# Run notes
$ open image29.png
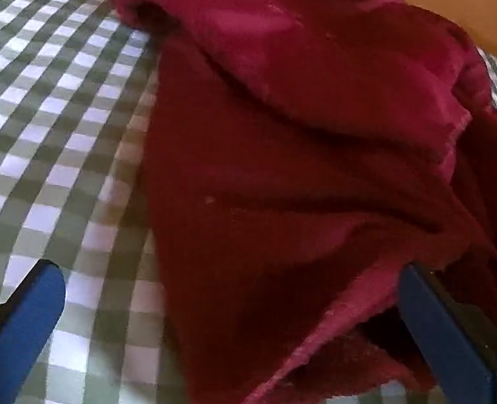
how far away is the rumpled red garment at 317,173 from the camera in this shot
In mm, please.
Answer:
211
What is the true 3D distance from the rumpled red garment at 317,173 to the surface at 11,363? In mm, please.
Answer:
171
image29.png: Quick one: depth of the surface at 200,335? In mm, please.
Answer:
135
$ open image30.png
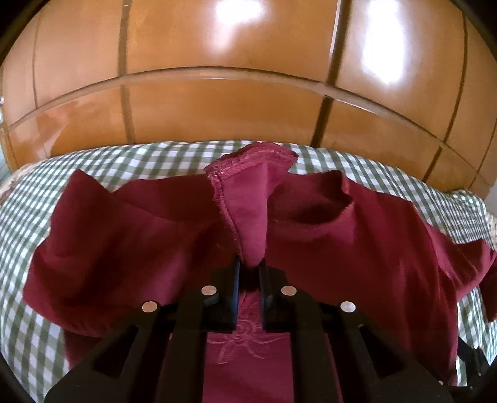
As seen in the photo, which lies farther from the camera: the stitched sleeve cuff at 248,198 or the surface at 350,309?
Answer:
stitched sleeve cuff at 248,198
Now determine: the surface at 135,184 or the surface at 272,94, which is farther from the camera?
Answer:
surface at 272,94
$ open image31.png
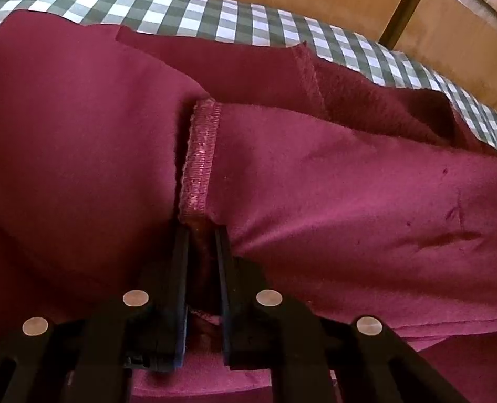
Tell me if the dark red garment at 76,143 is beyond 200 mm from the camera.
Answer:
no
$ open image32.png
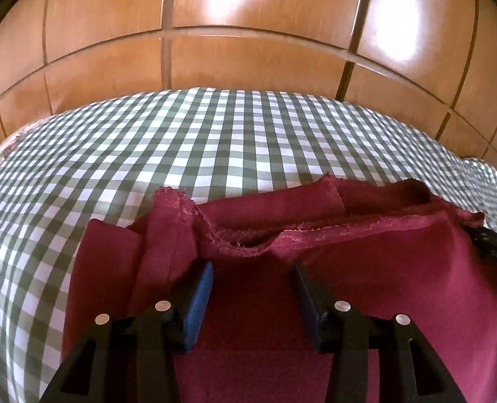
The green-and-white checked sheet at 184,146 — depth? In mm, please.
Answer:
226
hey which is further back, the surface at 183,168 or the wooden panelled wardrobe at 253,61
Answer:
wooden panelled wardrobe at 253,61
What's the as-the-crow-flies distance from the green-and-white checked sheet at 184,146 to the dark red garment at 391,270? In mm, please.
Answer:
225
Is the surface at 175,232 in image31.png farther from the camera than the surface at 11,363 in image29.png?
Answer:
yes
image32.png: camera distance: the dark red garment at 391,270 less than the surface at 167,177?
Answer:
yes
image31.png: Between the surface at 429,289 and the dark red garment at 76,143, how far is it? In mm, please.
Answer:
171
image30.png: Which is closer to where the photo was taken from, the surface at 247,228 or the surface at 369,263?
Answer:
surface at 247,228
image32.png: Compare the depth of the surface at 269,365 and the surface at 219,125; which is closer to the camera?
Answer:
surface at 269,365
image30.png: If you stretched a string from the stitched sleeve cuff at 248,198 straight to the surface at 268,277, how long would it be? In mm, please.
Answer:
39
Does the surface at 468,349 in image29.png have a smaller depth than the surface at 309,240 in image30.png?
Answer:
yes
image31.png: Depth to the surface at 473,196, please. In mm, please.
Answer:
172
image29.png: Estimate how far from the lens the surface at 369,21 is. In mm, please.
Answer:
387
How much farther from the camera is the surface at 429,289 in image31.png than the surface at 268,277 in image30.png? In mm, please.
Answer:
53
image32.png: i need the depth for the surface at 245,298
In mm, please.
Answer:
100
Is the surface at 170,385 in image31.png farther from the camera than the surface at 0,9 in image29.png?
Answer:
no
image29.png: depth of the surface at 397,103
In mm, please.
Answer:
253
